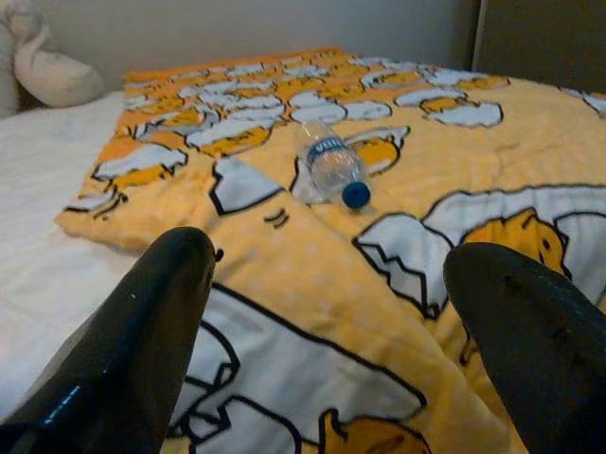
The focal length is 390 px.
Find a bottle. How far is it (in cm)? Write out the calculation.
Pixel: (337, 169)
Edge pixels: (311, 179), (354, 151)
Size in the image = sqrt((354 - 311)^2 + (179 - 151)^2) = 51 px
Physical size ≈ 6.1 cm
Distance = focal length * physical size / size in the image = 390 * 6.1 / 51 = 46.6 cm
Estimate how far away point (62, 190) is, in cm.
58.0
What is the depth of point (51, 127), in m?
0.919
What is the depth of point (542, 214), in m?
0.422
